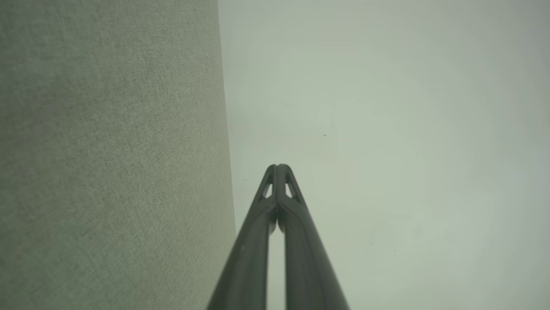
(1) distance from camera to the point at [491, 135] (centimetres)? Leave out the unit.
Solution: 50.7
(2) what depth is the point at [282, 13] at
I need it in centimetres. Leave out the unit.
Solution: 47.4
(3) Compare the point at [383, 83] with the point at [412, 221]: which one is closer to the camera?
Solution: point at [383, 83]
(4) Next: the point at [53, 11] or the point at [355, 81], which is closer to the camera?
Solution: point at [53, 11]
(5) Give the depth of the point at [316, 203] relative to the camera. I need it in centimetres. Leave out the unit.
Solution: 70.1
